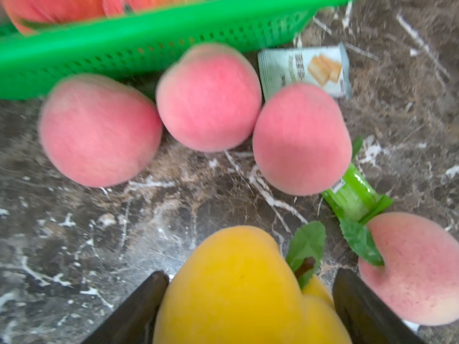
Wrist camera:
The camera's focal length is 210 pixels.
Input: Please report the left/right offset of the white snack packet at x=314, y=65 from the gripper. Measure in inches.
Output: Right: 2.3 inches.
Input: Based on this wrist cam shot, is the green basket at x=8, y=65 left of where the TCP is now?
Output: Yes.
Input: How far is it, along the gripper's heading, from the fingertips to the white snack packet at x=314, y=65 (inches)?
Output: Around 6.1 inches.
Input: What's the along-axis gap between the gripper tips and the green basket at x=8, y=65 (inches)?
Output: Around 2.1 inches.
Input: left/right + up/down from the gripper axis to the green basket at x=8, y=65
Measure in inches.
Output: Left: 5.0 inches, up: 3.2 inches.
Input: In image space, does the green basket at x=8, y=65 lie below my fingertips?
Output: No.
